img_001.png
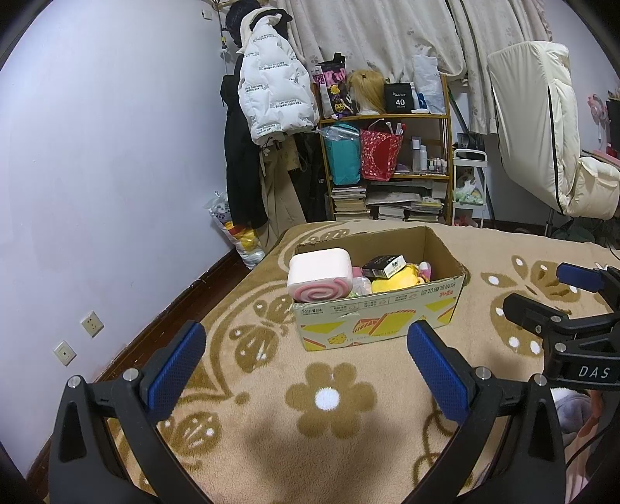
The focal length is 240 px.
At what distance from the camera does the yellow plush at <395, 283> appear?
Approximately 34.0 cm.
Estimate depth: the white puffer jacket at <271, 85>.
Its depth is about 82.5 cm.
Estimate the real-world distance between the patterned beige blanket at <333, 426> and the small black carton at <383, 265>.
Just about 24.5 cm.
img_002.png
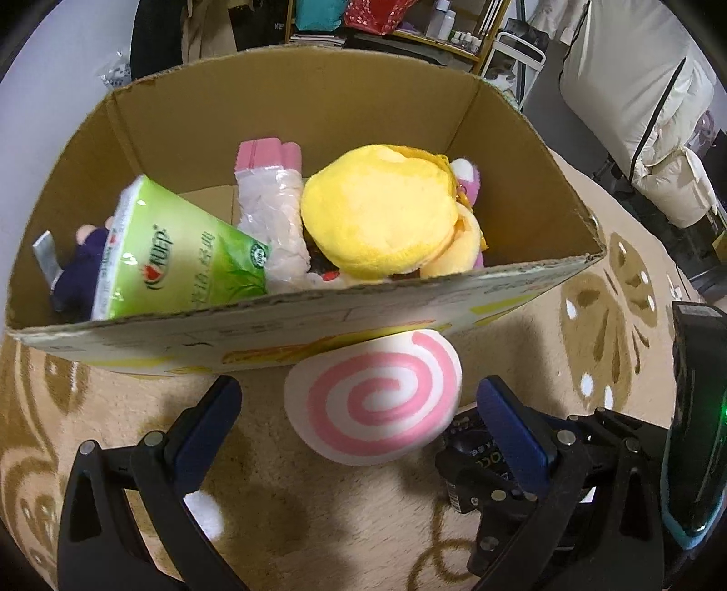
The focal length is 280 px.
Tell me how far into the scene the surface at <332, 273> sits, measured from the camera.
Estimated at 13.2 cm.
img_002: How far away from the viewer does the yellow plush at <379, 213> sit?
About 11.7 cm.
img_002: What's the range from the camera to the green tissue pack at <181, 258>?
Maybe 7.9 cm.
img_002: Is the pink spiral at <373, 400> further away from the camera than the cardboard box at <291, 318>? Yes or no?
Yes.
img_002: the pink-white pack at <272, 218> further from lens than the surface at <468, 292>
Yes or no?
Yes.
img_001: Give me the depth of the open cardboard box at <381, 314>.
It's roughly 30.4 cm from the lens.
